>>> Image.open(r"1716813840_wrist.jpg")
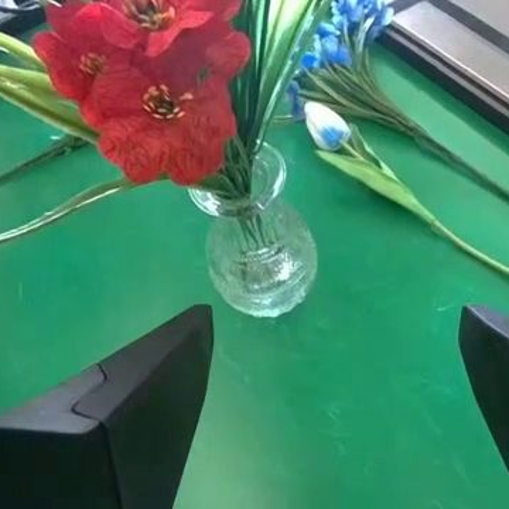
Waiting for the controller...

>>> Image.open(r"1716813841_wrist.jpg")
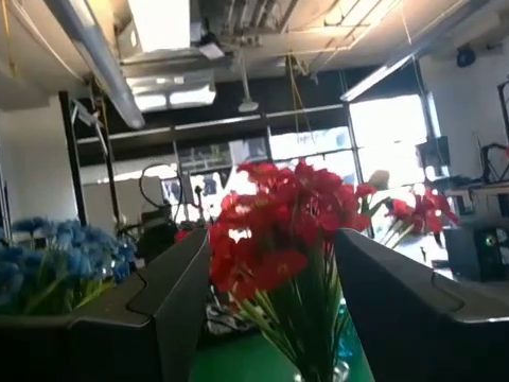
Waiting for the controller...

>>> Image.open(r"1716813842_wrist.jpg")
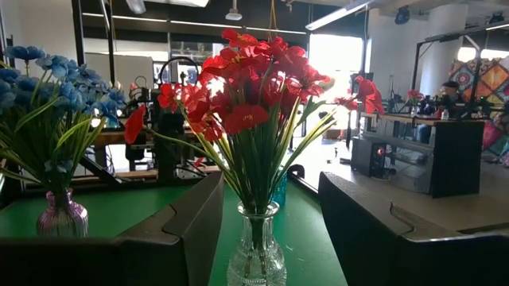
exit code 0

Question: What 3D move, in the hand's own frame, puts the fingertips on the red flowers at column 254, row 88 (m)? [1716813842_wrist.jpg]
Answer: left 0.009 metres, up 0.018 metres, forward 0.140 metres

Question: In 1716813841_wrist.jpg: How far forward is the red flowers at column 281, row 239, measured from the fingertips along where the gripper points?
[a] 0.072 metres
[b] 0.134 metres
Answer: b

